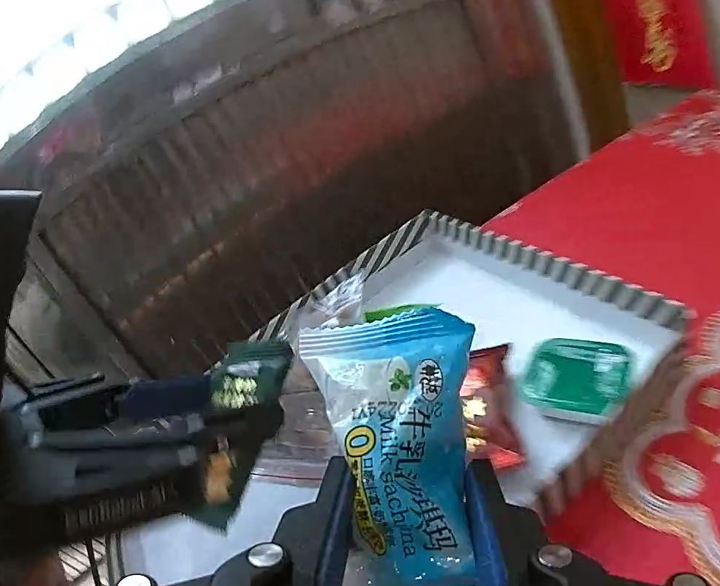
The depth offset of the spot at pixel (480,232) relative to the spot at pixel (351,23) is -17.8 cm.
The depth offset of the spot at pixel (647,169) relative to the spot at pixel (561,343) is 13.1 cm.
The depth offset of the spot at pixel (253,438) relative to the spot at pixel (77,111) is -20.2 cm.
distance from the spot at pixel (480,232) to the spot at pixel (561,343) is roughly 10.7 cm
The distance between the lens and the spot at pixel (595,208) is 32.7 cm.
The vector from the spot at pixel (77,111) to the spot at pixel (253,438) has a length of 41.3 cm.
